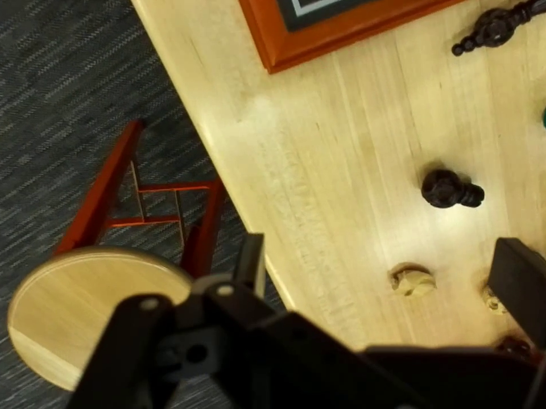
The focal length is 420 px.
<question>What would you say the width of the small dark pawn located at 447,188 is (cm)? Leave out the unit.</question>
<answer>2.3</answer>
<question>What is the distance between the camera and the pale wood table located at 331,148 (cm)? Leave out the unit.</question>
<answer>27.1</answer>
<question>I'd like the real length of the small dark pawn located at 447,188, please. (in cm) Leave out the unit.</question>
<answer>4.1</answer>
